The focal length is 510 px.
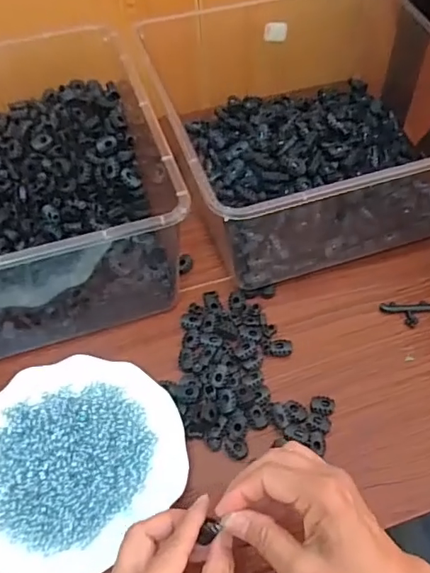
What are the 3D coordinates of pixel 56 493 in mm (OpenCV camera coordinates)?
(-125, 163, 401)

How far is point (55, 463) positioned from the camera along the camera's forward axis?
1.356 feet

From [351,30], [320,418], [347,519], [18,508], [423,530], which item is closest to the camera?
[347,519]

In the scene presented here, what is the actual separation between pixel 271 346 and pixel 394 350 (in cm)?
12.1

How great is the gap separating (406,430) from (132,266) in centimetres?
29.1

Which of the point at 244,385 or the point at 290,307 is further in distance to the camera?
the point at 290,307

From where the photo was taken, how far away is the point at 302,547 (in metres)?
0.296

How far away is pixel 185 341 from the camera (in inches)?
19.61

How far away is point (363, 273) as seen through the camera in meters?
0.550

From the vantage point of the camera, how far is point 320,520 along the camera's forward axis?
290mm

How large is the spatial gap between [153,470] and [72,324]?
0.551ft

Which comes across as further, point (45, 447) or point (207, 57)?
point (207, 57)

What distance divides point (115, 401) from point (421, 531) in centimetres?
33.6

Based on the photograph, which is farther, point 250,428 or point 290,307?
point 290,307

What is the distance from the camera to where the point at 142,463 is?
41.9 cm

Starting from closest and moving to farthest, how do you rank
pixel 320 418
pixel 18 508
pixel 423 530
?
1. pixel 18 508
2. pixel 320 418
3. pixel 423 530

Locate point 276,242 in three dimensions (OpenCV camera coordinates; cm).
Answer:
(6.3, -4.3, 52.7)

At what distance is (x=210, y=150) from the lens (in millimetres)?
621

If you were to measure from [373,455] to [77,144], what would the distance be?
0.426 m

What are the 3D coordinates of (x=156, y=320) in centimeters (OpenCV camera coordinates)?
(-6.0, 3.6, 53.6)

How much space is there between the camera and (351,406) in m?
0.452

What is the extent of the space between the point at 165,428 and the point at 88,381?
0.086m

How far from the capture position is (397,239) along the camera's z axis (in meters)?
0.549
